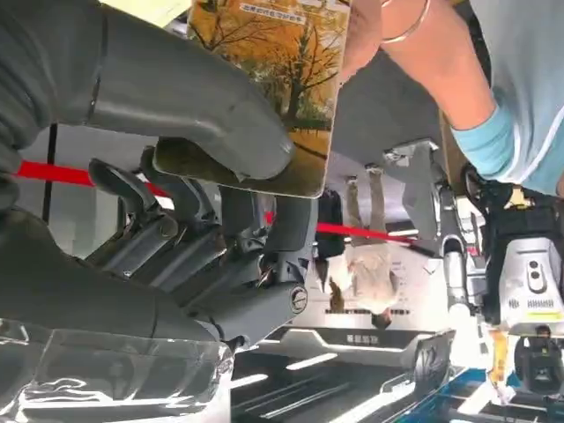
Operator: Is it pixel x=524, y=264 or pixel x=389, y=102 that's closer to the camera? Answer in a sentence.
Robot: Of pixel x=524, y=264 and pixel x=389, y=102, the lower depth value goes to pixel x=524, y=264.
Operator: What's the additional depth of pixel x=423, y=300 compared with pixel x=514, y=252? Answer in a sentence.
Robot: In this image, pixel x=423, y=300 is behind pixel x=514, y=252 by roughly 5.93 metres.
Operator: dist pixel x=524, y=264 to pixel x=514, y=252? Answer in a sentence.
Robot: The actual distance between pixel x=524, y=264 and pixel x=514, y=252 is close to 0.06 metres.
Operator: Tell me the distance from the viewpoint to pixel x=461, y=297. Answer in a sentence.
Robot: The camera depth at pixel x=461, y=297 is 1.69 metres.
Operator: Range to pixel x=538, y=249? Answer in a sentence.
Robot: Pixel x=538, y=249 is at a depth of 1.56 metres.
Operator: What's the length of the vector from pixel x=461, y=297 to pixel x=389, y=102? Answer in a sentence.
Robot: A string stretched from pixel x=461, y=297 to pixel x=389, y=102 would measure 1.48 metres.
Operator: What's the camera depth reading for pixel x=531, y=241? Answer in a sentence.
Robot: The picture puts pixel x=531, y=241 at a depth of 1.57 metres.
